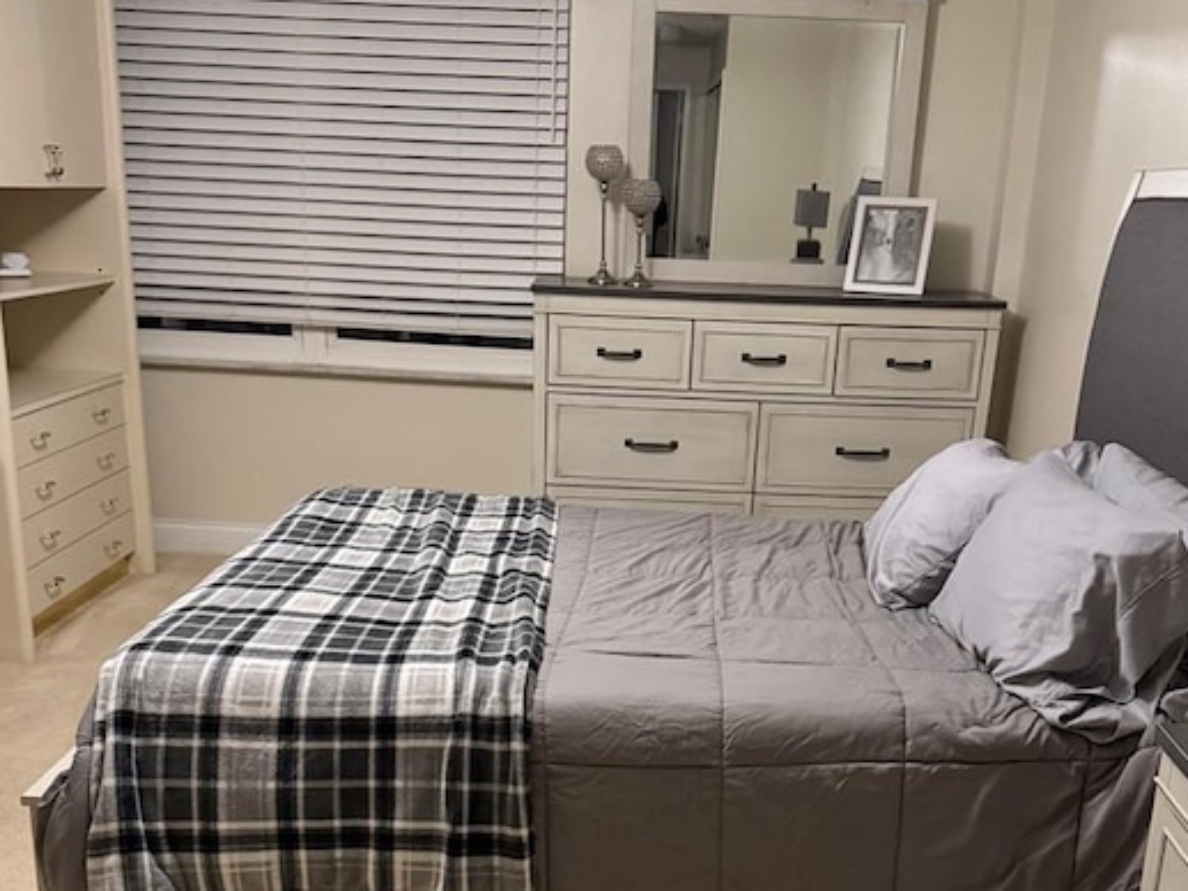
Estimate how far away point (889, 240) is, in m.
4.33
